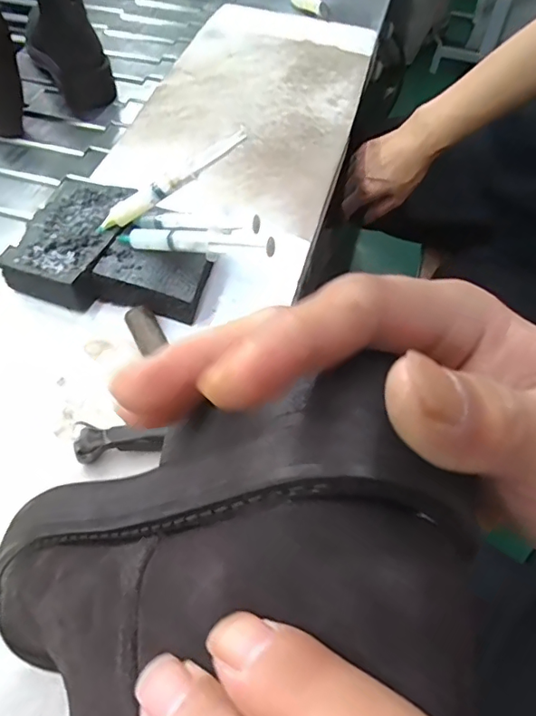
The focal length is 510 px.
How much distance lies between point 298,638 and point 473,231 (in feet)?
2.444

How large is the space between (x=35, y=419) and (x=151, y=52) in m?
0.704

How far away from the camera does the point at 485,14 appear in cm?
212.8

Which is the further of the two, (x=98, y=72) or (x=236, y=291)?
(x=98, y=72)

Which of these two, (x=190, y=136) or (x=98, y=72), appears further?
(x=98, y=72)

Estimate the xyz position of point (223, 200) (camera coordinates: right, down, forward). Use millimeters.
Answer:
(-47, -165, 533)

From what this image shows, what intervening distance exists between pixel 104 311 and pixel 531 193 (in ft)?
1.859

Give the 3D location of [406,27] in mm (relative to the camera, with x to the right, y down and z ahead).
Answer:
(598, -1420, 2184)

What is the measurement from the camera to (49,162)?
0.645 meters

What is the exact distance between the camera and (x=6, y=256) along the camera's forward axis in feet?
1.397

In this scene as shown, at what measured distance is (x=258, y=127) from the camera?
1.989 ft

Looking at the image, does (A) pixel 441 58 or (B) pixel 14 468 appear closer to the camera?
(B) pixel 14 468

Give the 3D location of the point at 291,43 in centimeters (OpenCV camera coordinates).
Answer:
(3.5, -45.5, 73.6)

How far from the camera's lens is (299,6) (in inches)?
32.10

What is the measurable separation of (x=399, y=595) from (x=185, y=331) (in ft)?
1.124

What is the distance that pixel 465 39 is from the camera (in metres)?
2.289

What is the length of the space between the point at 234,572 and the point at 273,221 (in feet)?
1.440

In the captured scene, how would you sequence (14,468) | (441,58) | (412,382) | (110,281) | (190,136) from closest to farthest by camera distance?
(412,382), (14,468), (110,281), (190,136), (441,58)

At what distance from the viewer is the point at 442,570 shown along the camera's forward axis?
0.382ft

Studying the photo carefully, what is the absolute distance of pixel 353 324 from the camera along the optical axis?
125 millimetres

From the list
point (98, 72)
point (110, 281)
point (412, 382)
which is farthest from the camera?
point (98, 72)

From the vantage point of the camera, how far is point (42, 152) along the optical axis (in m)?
0.652

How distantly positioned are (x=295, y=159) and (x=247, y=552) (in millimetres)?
529
